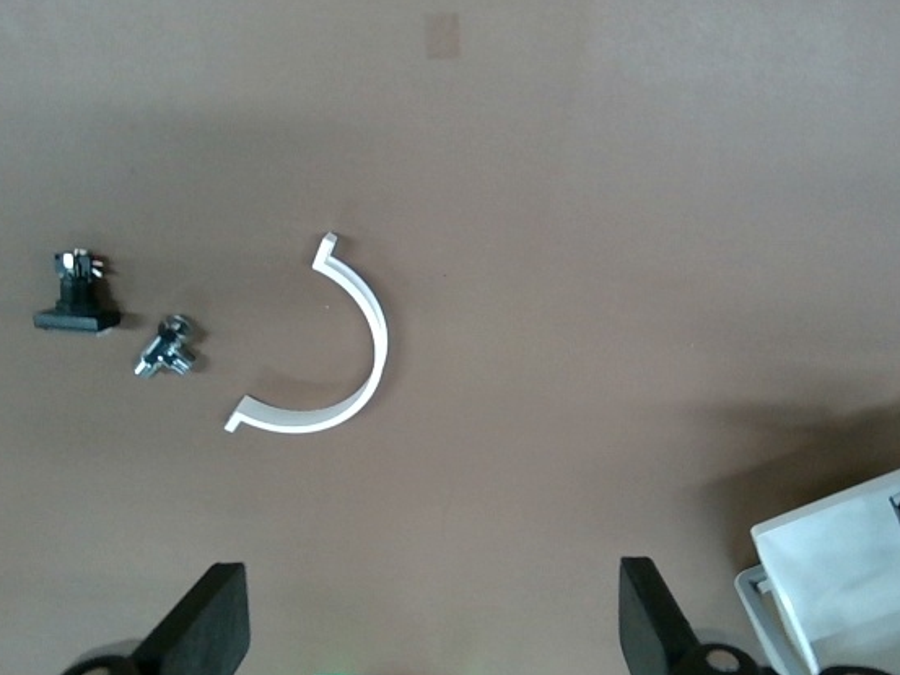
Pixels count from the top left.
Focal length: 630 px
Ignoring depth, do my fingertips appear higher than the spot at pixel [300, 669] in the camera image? yes
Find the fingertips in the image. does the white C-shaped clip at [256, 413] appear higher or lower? higher
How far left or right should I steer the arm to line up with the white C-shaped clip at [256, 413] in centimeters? 18.0 left
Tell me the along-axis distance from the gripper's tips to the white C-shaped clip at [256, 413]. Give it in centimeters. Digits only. 37.5
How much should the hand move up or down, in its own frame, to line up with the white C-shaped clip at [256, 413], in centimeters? 3.8 down
